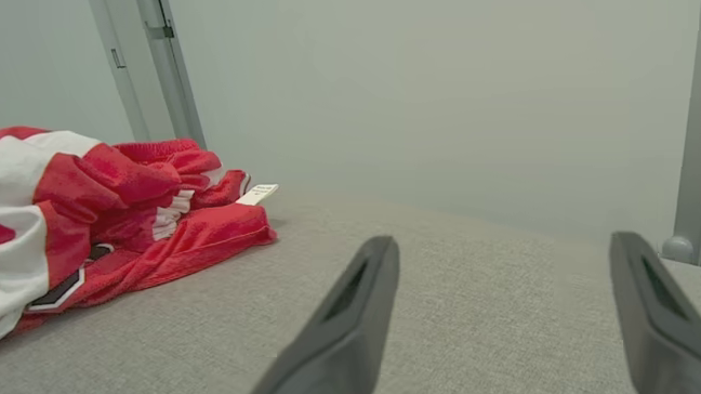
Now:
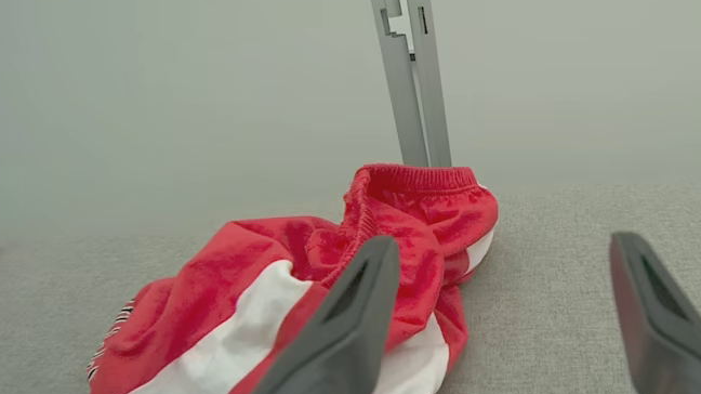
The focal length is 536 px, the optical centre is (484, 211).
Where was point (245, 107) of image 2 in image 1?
[520, 112]
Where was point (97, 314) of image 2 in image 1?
hidden
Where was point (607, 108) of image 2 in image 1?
out of view
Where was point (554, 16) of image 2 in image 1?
out of view
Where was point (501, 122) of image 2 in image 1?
out of view
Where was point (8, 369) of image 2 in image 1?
out of view
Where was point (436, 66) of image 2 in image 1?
out of view
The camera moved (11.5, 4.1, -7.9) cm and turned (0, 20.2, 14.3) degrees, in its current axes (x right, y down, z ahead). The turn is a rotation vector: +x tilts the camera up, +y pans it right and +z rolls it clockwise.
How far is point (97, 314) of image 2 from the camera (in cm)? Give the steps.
In image 1: hidden, so can't triangulate
Depth ≈ 36.1 cm
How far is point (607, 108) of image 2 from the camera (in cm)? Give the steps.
In image 1: out of view, so can't triangulate
Depth ≈ 75.2 cm
